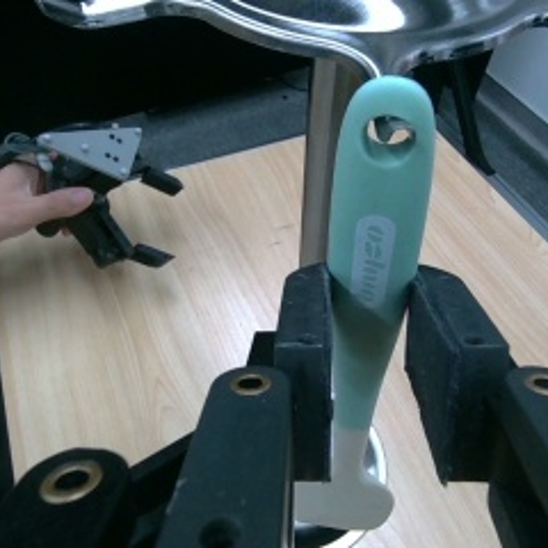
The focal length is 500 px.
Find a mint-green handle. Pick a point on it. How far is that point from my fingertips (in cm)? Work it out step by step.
Where the fingertips would meet: pixel (367, 302), depth ≈ 11.2 cm
Mint-green handle: pixel (384, 172), depth ≈ 8.4 cm
Forward = object depth - fingertip depth = 8.4 - 11.2 = -2.8 cm
Right of the fingertips ≈ 0.1 cm
Down from the fingertips ≈ -2.4 cm
Total distance = √(forward² + right² + down²) = √((-2.8)² + 0.1² + (-2.4)²) = 3.7 cm
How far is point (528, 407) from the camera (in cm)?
6.4
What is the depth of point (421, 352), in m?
0.092
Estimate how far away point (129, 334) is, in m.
0.489
